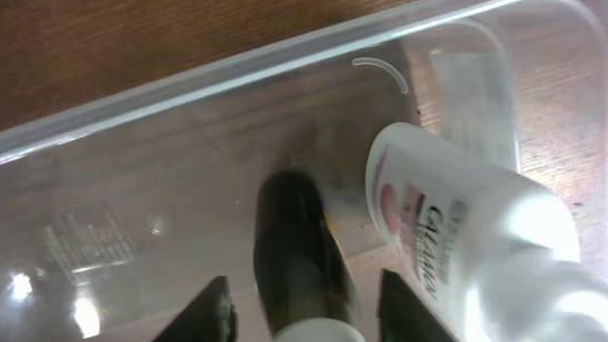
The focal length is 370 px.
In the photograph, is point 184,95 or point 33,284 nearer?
point 184,95

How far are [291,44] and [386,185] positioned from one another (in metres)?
0.079

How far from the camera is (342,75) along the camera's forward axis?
0.580ft

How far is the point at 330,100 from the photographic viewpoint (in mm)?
180

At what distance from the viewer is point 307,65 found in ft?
0.570

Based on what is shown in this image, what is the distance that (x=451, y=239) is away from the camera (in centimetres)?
11.1

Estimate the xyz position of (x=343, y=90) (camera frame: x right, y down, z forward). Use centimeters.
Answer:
(1.9, -4.0, 17.9)

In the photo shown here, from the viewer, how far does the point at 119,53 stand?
16.4 centimetres

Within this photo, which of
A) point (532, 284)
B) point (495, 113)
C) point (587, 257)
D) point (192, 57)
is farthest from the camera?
point (587, 257)

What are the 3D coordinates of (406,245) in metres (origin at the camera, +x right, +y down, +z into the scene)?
(0.038, 0.028, 0.138)

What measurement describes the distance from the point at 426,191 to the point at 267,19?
0.104m

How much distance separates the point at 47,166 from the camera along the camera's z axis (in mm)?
177

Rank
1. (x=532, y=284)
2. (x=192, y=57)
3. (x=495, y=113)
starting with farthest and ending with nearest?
(x=495, y=113) → (x=192, y=57) → (x=532, y=284)

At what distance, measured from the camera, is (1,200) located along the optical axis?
18.1 centimetres

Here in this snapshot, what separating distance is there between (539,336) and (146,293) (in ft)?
0.628

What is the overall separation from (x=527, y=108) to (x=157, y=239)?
0.682 ft

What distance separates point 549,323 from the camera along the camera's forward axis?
8.5 centimetres

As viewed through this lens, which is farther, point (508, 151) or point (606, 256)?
point (606, 256)

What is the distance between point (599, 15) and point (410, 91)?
0.097 meters

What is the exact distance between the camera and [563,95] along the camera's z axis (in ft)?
0.626

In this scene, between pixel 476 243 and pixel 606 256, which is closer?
pixel 476 243

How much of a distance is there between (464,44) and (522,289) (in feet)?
0.418

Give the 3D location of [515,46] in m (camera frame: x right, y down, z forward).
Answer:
(0.104, -0.061, 0.180)
